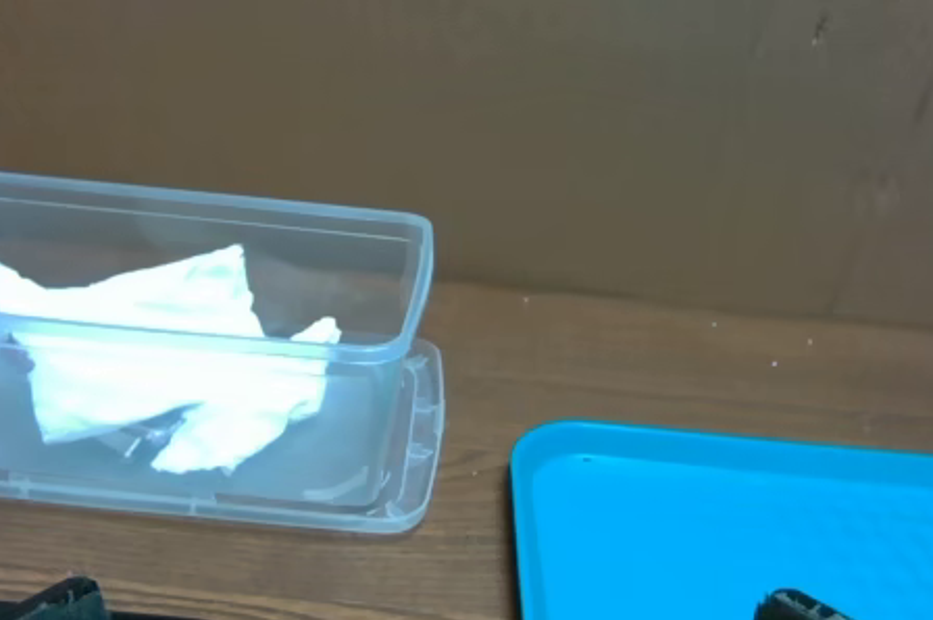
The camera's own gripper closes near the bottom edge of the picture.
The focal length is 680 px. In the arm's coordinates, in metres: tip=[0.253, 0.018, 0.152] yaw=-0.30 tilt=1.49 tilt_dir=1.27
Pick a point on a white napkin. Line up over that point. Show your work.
White napkin: pixel (107, 383)
Where the gripper would land: below the picture
Gap right in the picture ~ -0.148 m
Gap up in the picture ~ 0.210 m
Picture right, in the arm's axes = (cos(yaw), sin(yaw)) = (cos(-0.30), sin(-0.30)) = (0.955, -0.296)
Picture up, in the arm's axes = (-sin(yaw), cos(yaw)) = (0.296, 0.955)
Move = gap right * picture right + gap up * picture up = -0.148 * (0.955, -0.296) + 0.210 * (0.296, 0.955) = (-0.079, 0.244) m
Goal = tip + move = (0.253, 0.018) + (-0.079, 0.244) = (0.174, 0.262) m
Length of the move = sqrt((-0.079)**2 + 0.244**2) = 0.256 m
Lined up before moving (within 0.02 m)? 0.256 >= 0.02, so no
